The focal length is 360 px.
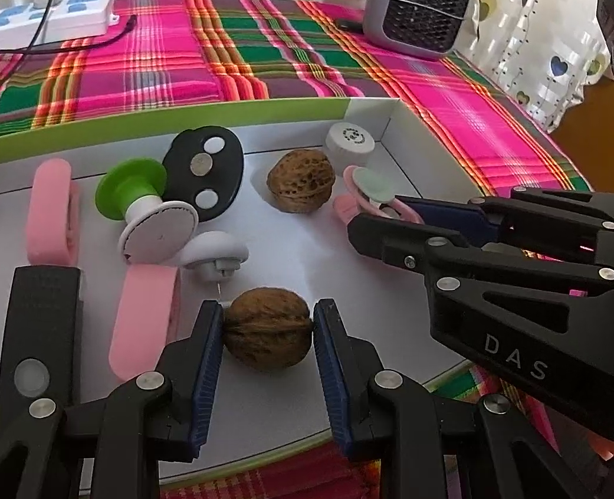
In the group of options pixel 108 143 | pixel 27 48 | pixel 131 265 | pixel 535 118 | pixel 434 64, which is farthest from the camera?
pixel 535 118

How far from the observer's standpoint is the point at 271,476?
0.351 ft

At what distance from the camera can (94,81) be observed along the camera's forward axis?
0.200m

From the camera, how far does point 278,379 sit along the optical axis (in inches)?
5.05

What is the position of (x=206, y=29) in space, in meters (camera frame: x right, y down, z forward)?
(-0.090, -0.205, 0.285)

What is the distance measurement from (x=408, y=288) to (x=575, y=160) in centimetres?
97.4

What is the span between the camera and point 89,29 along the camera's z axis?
0.236 m

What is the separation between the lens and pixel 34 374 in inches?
3.24

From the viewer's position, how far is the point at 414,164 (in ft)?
0.673

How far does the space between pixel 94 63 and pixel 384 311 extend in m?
0.263

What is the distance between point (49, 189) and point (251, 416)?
4.64 inches

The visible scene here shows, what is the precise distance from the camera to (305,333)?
0.363ft

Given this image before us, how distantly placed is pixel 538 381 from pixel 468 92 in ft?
1.151

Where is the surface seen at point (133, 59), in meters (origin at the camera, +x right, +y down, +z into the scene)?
(-0.130, -0.145, 0.227)

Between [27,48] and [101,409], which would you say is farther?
[27,48]

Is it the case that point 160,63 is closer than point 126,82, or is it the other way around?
point 126,82

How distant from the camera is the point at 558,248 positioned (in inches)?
4.87

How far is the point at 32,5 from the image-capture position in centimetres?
22.3

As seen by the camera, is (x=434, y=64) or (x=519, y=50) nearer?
(x=434, y=64)

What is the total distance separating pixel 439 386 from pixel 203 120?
0.519 feet

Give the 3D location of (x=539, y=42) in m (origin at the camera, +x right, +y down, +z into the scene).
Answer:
(0.563, -0.458, 0.620)

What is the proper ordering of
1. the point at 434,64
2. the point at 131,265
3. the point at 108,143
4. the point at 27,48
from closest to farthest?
the point at 131,265 → the point at 108,143 → the point at 27,48 → the point at 434,64

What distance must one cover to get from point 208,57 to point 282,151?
12.9 centimetres
